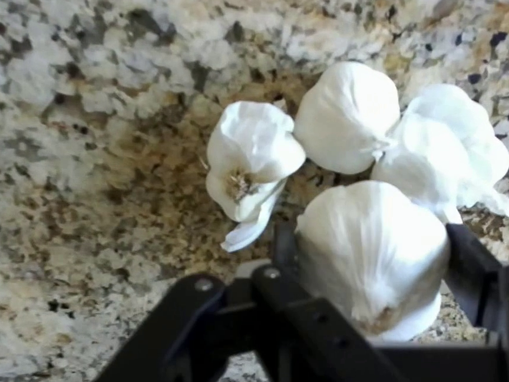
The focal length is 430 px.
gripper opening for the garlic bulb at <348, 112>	4 centimeters
